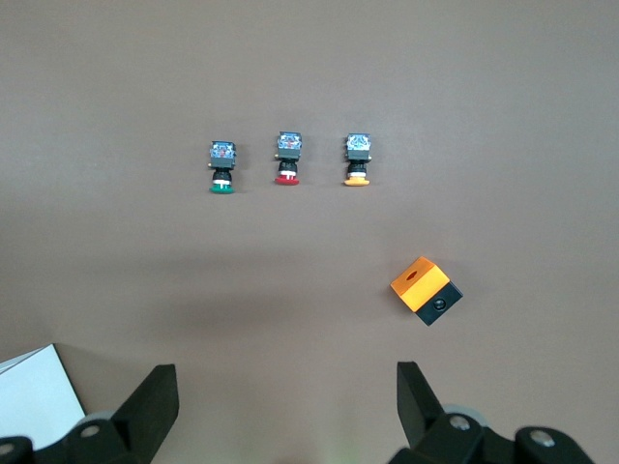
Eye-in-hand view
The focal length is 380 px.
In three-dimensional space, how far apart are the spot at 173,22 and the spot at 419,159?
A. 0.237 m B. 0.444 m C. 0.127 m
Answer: B.
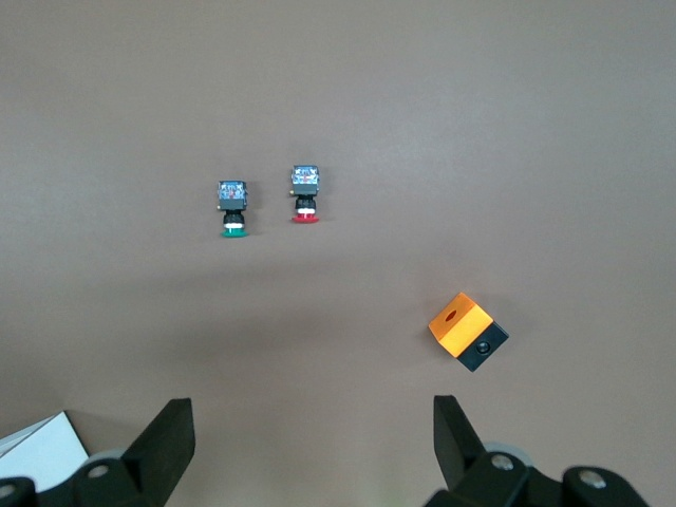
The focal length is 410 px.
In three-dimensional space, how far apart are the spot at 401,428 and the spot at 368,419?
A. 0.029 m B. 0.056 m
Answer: B.
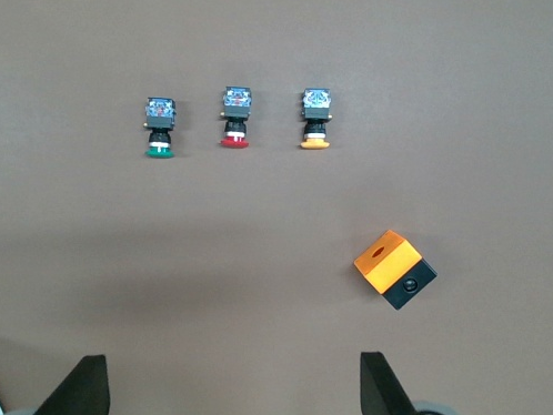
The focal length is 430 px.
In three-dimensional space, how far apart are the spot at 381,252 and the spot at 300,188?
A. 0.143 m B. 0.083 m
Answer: A.
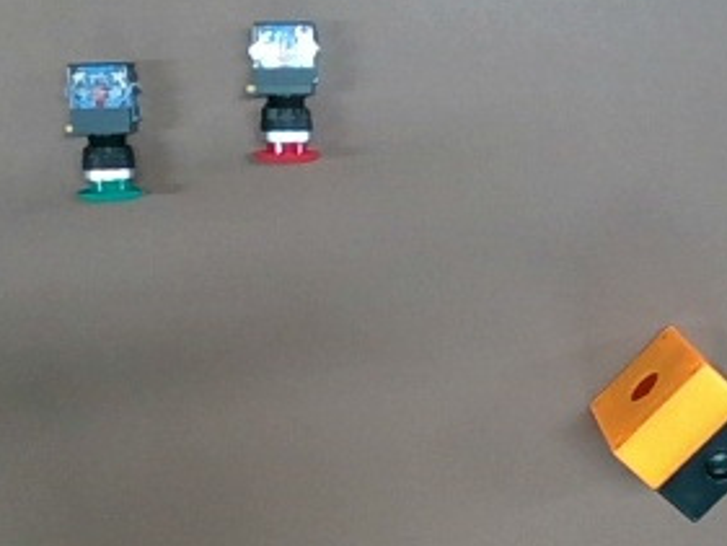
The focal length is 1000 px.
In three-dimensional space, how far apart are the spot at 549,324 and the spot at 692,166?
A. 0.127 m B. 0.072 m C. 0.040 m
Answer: A.
